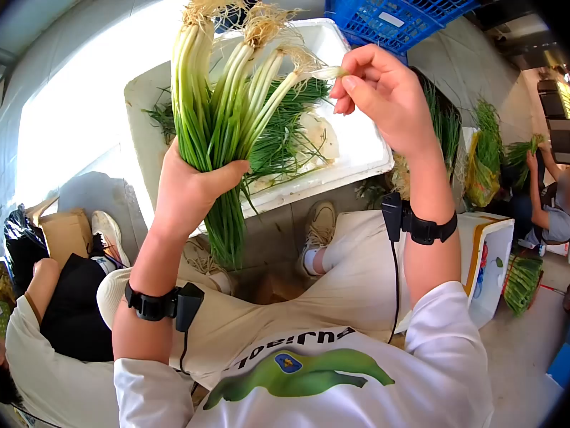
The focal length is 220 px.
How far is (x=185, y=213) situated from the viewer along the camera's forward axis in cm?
19.7

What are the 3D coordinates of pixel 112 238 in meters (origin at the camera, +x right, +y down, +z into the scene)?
(-0.625, 0.084, 0.611)

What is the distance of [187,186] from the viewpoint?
0.194 m

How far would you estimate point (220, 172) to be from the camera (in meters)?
0.203

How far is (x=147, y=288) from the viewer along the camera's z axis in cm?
20.9

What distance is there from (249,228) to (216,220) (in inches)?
18.35

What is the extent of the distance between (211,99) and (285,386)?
0.344 m

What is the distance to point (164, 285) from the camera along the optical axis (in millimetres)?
222

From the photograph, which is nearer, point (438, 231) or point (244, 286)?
point (438, 231)

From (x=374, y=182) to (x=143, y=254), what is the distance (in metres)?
0.781

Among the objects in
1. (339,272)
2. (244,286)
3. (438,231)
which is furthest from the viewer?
(244,286)

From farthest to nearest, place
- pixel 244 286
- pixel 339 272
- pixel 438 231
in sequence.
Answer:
pixel 244 286 → pixel 339 272 → pixel 438 231

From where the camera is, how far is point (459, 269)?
0.255 m

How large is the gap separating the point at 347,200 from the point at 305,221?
0.182m

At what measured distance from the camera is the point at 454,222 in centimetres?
22.2

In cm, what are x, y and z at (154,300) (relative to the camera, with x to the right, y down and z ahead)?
(-15.7, 10.3, 21.5)

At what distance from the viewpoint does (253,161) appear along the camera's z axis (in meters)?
0.661

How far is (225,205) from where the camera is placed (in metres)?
0.248

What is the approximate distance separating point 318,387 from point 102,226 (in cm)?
81.0

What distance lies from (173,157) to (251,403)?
28.8cm

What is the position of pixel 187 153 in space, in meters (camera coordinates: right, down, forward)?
(-0.093, -0.059, 0.192)
